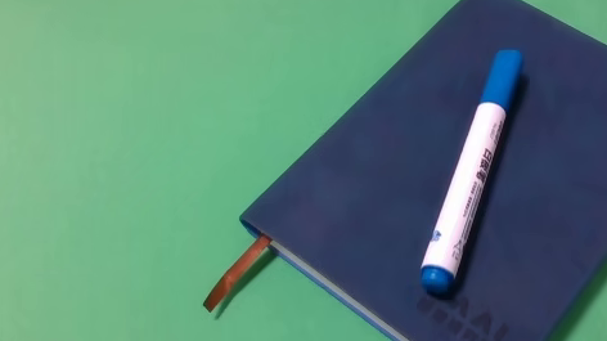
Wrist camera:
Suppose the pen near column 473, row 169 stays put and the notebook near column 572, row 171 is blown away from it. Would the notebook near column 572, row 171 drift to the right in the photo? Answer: yes
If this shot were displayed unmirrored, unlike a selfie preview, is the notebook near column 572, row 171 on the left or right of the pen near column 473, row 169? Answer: right
